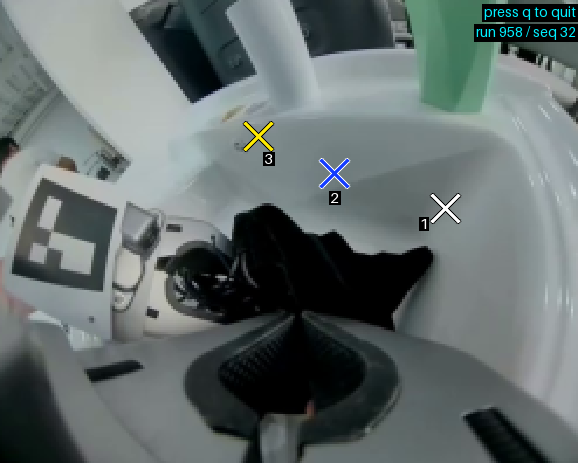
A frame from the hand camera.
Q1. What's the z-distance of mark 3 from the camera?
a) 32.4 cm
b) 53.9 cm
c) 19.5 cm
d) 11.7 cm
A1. c

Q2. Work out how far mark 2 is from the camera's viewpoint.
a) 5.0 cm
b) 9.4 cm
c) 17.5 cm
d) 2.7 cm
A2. c

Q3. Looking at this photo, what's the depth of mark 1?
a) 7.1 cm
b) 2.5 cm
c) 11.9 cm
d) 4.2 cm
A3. c

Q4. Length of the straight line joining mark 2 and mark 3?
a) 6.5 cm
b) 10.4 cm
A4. b

